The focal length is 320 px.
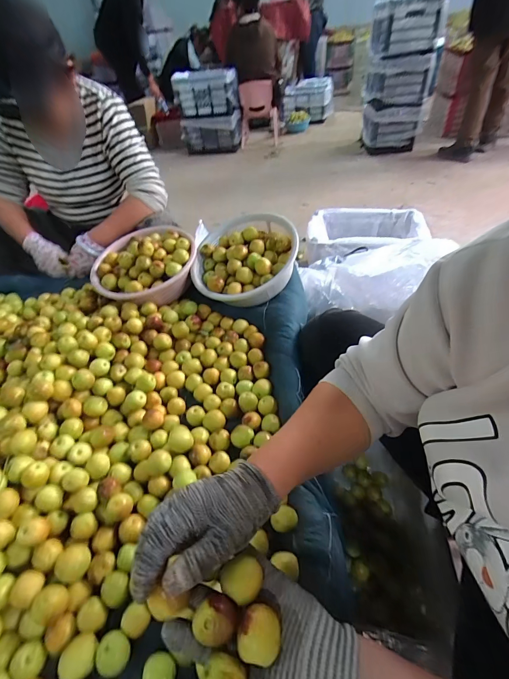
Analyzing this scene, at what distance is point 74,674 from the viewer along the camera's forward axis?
0.335 meters

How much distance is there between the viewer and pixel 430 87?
7.090 ft

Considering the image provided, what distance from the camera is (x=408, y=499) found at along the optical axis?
632 mm

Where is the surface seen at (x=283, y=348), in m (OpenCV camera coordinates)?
(0.054, 0.016, 0.608)

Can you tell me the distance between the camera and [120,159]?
923mm

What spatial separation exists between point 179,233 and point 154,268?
13.6 centimetres

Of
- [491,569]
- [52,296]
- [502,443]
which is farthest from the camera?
[52,296]

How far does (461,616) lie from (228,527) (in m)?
0.394

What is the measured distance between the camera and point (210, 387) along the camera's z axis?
59.2cm

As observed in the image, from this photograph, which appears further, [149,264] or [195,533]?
[149,264]

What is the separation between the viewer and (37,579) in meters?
0.377

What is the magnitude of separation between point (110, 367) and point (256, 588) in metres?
0.463

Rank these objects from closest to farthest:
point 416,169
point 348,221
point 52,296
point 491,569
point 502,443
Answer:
1. point 502,443
2. point 491,569
3. point 52,296
4. point 348,221
5. point 416,169

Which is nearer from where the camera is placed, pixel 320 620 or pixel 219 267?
pixel 320 620

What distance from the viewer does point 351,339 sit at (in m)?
0.602

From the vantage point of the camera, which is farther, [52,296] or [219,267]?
[52,296]

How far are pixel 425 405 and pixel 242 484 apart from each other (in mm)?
192

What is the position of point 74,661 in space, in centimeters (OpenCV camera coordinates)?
(-19.0, 34.1, 34.0)

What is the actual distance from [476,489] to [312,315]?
0.721 metres

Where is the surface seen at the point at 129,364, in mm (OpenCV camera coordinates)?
(-240, 47, 619)

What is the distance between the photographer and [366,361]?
14.73 inches

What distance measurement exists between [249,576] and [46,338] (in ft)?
1.940

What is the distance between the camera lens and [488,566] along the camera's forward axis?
0.267 metres
